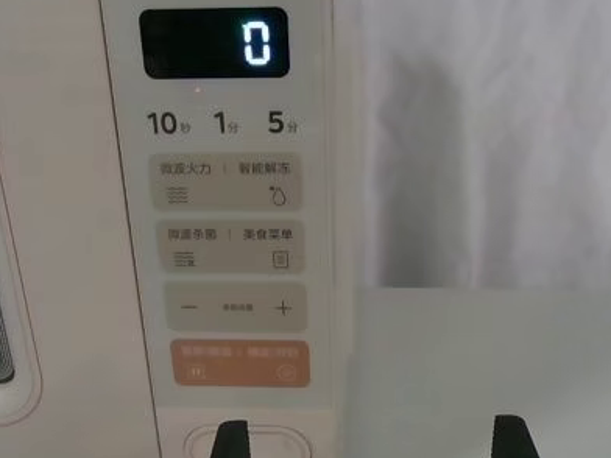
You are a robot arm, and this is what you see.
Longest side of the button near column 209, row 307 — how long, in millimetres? Tip to tip, the button near column 209, row 307 measures about 58 mm.
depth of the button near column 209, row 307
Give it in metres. The button near column 209, row 307 is at a depth of 0.252 m.
